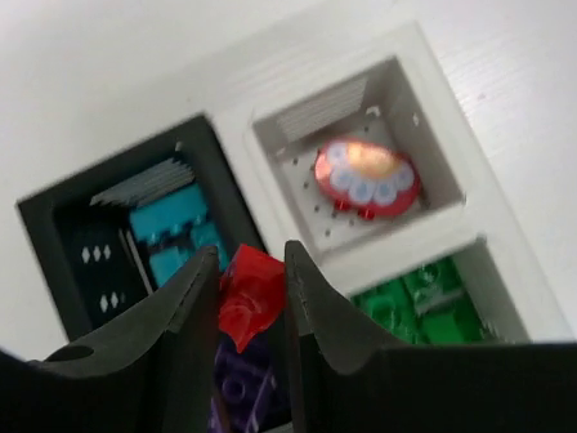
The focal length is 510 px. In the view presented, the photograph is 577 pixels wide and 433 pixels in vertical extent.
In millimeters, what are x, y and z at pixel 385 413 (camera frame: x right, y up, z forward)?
(8, -16, 41)

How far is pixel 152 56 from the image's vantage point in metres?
0.378

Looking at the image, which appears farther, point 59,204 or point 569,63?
point 569,63

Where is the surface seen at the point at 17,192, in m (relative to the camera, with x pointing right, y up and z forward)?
(-0.212, 0.018, 0.387)

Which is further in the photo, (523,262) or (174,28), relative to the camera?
(174,28)

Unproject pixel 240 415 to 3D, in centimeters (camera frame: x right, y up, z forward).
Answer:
(-2.6, -10.7, 27.9)

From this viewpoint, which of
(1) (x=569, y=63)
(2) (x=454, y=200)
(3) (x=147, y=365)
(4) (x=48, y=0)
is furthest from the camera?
(4) (x=48, y=0)

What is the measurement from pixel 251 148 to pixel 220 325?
0.106 metres

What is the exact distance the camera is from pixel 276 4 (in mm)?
370

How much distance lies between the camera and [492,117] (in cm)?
35.4

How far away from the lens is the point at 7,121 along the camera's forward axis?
0.389 m

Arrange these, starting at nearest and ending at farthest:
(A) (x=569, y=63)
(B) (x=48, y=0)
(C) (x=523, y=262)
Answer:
1. (C) (x=523, y=262)
2. (A) (x=569, y=63)
3. (B) (x=48, y=0)

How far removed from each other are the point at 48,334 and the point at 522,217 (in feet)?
1.163

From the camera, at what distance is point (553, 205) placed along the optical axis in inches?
13.77

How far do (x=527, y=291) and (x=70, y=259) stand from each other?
214mm

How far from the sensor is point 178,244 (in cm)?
32.0

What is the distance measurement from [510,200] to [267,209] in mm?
199

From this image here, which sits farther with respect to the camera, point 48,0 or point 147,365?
point 48,0

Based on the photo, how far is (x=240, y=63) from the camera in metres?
0.371

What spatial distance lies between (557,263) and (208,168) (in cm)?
25.0

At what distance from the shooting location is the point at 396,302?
0.313 m

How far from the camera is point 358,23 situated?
36.3 cm

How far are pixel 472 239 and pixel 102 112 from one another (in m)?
0.286
